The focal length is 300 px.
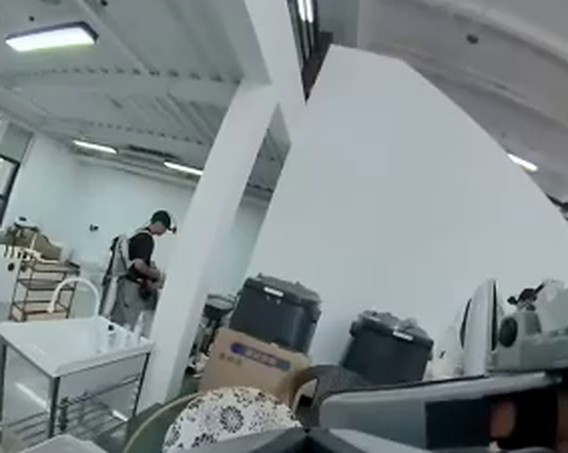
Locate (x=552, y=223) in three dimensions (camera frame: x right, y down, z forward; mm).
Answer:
(2733, -144, 2496)

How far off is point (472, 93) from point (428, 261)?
5120 millimetres

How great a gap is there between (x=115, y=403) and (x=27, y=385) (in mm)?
1044

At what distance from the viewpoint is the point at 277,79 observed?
2170mm

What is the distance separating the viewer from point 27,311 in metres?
2.663

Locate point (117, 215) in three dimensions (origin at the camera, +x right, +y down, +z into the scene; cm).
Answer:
(-321.2, -29.2, 555.5)

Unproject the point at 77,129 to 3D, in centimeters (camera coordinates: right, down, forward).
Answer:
(-377.1, -190.7, 505.1)

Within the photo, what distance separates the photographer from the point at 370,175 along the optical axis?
2.818 metres

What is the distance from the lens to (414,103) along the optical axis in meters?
2.913

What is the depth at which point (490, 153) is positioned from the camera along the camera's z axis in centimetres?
271.3

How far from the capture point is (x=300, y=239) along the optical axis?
2795 mm

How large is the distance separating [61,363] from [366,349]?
5.425 feet

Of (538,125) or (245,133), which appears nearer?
(245,133)

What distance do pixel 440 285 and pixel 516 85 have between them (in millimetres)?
5105

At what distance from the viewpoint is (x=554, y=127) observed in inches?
203.14

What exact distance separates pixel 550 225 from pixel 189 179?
5392 millimetres

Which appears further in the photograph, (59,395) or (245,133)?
(245,133)

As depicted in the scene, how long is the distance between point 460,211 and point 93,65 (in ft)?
13.291

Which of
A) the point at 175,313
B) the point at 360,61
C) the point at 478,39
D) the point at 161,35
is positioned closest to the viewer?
the point at 175,313

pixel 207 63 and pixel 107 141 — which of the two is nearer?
pixel 207 63

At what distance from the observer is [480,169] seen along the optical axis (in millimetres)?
2695

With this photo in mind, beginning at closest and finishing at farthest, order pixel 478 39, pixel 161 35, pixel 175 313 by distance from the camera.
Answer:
pixel 175 313, pixel 161 35, pixel 478 39

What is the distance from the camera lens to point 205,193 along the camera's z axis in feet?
6.525
